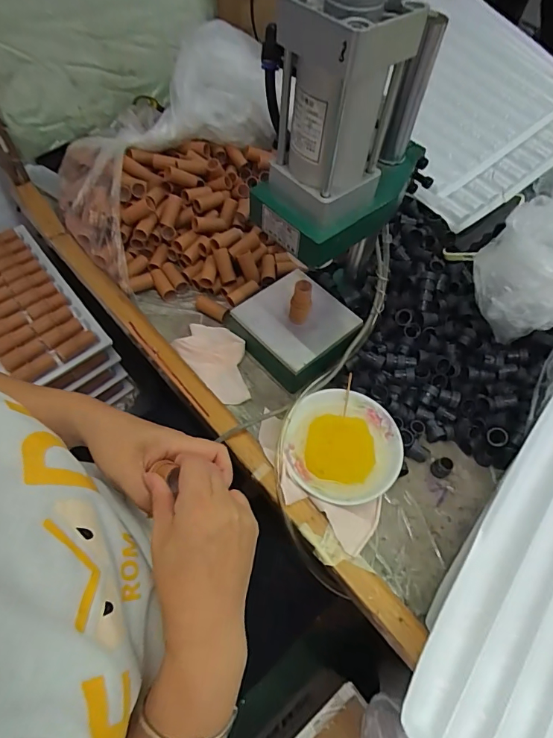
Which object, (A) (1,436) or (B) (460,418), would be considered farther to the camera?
(B) (460,418)

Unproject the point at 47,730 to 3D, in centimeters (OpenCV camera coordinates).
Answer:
(-9.8, 15.5, 18.2)

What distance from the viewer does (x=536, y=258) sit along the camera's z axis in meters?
0.45

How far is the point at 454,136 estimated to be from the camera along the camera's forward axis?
656 mm

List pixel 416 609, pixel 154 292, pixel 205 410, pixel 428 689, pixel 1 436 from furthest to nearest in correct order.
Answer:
1. pixel 154 292
2. pixel 205 410
3. pixel 416 609
4. pixel 428 689
5. pixel 1 436

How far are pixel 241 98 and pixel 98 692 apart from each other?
29.01 inches

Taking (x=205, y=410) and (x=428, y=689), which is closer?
(x=428, y=689)

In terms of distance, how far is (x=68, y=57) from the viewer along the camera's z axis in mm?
648

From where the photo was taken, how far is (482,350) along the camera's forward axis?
1.718ft

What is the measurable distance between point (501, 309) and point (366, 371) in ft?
0.55

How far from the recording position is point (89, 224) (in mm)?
594

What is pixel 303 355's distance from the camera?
50.5cm

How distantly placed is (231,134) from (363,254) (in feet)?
1.04

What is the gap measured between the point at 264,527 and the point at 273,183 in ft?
1.24

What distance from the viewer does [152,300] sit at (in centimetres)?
60.4

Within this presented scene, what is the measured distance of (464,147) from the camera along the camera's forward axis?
2.141 ft

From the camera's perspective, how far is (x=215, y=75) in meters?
0.63

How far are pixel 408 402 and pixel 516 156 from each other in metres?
0.44

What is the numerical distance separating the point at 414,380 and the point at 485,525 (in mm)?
188

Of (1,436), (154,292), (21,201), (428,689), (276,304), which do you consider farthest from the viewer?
(21,201)

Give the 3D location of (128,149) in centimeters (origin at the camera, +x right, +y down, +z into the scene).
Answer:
(-22.6, -33.5, 64.7)

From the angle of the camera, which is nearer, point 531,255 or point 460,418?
point 531,255

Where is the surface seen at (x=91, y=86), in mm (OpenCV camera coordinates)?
(-307, -469, 704)
